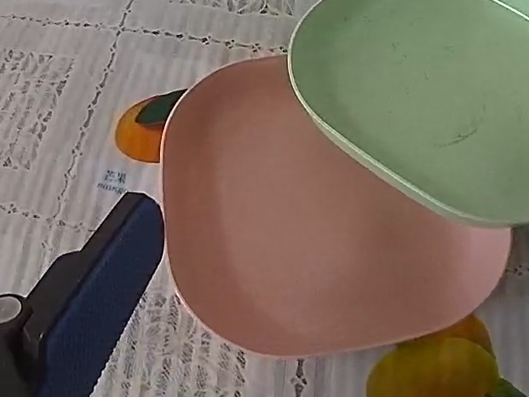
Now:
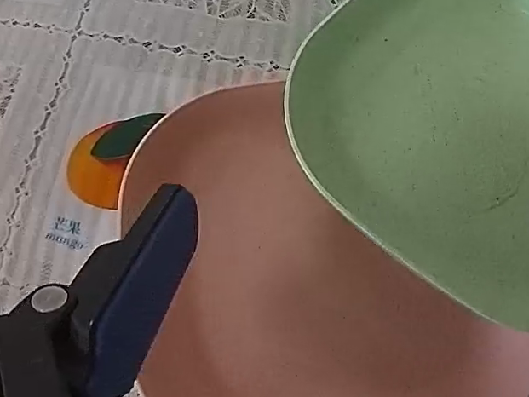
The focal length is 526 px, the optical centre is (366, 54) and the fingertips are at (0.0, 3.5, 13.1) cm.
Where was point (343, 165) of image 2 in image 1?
[338, 115]
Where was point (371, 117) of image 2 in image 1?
[358, 80]
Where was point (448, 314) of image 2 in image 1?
[425, 221]
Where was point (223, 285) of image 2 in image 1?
[242, 213]
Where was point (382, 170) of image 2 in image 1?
[368, 118]
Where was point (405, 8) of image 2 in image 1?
out of view
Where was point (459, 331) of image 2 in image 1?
[433, 234]
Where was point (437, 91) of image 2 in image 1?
[410, 58]
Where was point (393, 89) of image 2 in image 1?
[374, 57]
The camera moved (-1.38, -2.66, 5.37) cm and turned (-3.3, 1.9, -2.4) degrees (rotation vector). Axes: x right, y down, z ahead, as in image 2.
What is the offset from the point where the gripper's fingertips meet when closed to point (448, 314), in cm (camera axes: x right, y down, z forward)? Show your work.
Match in image 1: (425, 221)
Lens distortion: too large to triangulate
Depth: about 17.0 cm
Right of the camera: about 2.9 cm
Down from the camera: about 9.3 cm
From the fingertips = (right, down, depth) - fingertips = (2.9, 9.3, 17.0) - (0.0, 3.5, 13.1) = (2.9, 5.8, 3.9) cm
Between the fingers? no
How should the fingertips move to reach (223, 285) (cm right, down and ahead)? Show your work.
Match in image 1: (242, 213)
Lens distortion: too large to triangulate
Depth: about 16.7 cm
Right of the camera: about -5.0 cm
Down from the camera: about 8.1 cm
From the fingertips = (right, down, depth) - fingertips = (-5.0, 8.1, 16.7) - (0.0, 3.5, 13.1) = (-5.0, 4.6, 3.6) cm
Between the fingers? no
